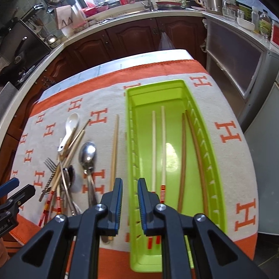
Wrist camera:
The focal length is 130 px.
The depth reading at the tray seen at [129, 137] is 7.5 inches.
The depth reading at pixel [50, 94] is 17.8 inches.
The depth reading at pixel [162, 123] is 9.5 inches.
